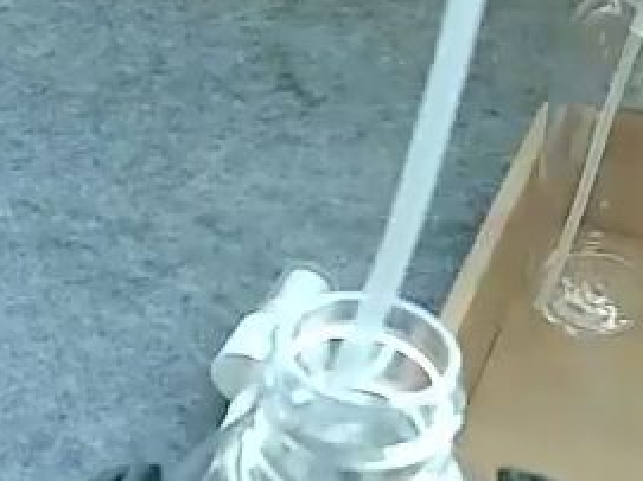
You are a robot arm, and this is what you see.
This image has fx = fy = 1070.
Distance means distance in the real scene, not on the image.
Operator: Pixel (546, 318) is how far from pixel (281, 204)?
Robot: Around 9.2 cm.
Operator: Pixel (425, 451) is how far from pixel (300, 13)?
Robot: Around 33.5 cm.
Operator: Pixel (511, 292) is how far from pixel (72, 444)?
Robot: Around 12.3 cm.
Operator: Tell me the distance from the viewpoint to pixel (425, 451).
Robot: Around 9.9 cm.
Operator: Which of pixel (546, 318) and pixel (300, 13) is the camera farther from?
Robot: Pixel (300, 13).
